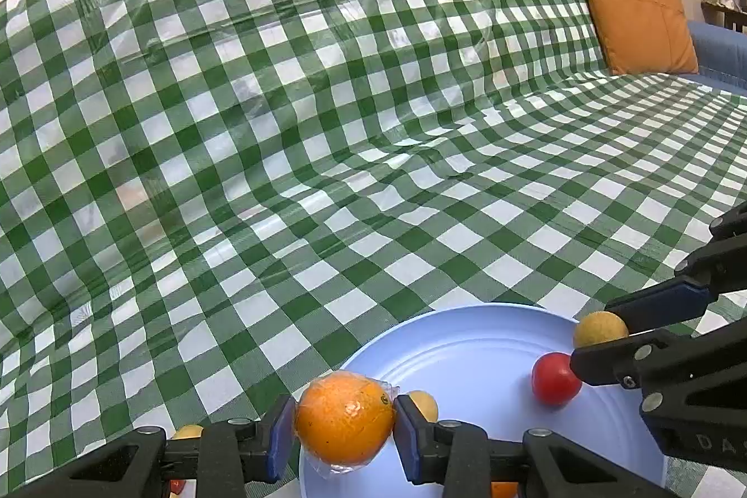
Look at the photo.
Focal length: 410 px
Looking at this photo, what's the depth of the red tomato seen at [553, 383], in inches? Answer in JSON. -> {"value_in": 8.4}
Please tell me the depth of the blue plate seen at [473, 358] as seen from the camera. (Unit: inches) Answer in JSON. -> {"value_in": 10.5}
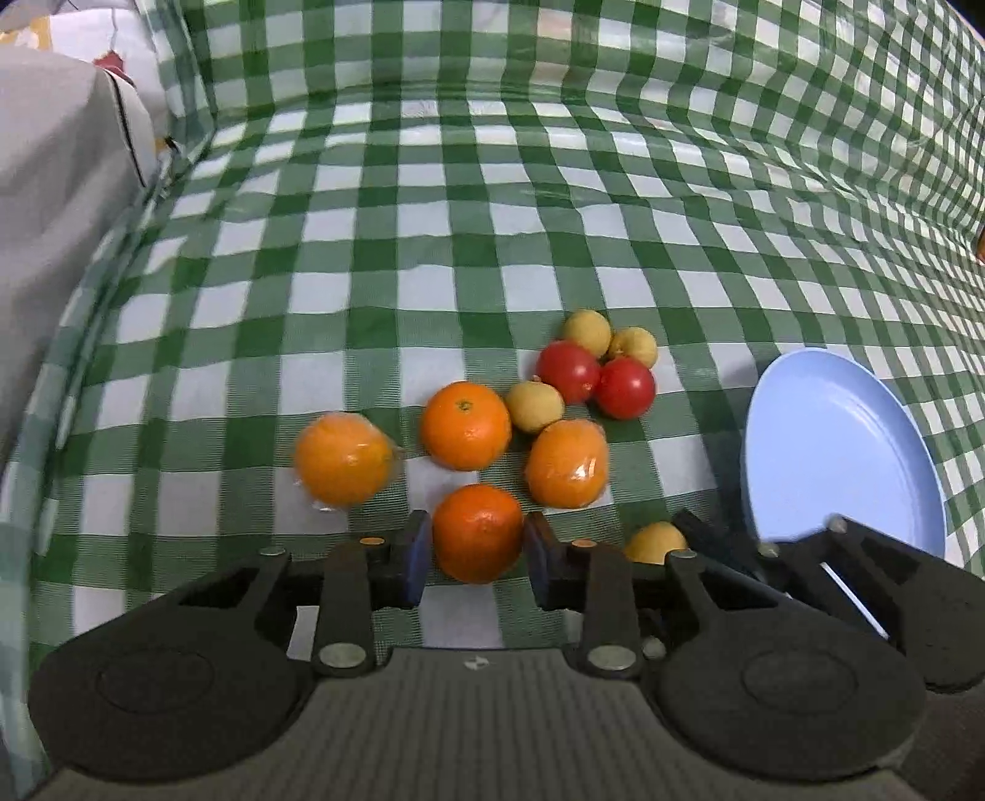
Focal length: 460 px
Looking at this photo, what's the depth of the blue plate seen at [832, 443], in inches? Answer in JSON. -> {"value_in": 9.1}
Please tell me the depth of the small yellow fruit seen at [586, 326] as seen from the camera. (Unit: inches) Answer in JSON. -> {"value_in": 9.5}
